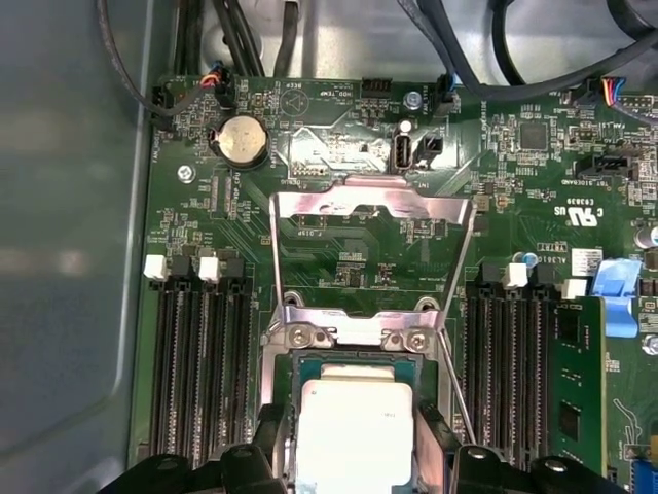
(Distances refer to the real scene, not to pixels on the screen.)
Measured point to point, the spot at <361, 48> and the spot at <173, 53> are 8.8 cm apart.
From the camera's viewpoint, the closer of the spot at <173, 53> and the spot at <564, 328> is the spot at <564, 328>.
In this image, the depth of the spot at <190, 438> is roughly 16.1 cm.
